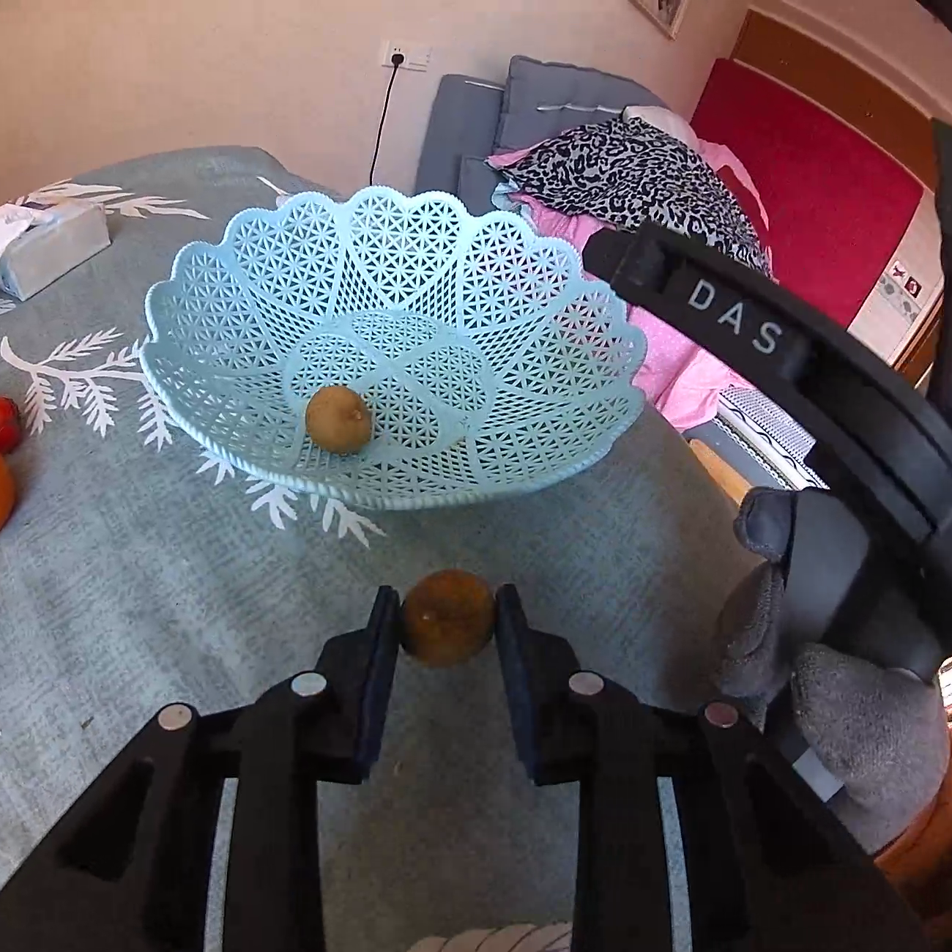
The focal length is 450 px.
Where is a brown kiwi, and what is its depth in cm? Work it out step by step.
Location: (339, 419)
Edges: (338, 384), (338, 455)
Apparent span = 455 - 384 = 71 px
True span ≈ 2.8 cm
Distance = focal length × true span / apparent span = 450 × 2.8 / 71 = 17.7 cm
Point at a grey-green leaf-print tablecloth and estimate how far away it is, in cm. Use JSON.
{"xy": [160, 623], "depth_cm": 12.5}
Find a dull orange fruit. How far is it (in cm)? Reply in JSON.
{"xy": [449, 619], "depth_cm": 11.0}
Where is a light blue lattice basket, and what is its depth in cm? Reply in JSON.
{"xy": [526, 294], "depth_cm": 23.5}
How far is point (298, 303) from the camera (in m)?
0.22
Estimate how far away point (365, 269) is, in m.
0.24
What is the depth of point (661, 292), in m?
0.08
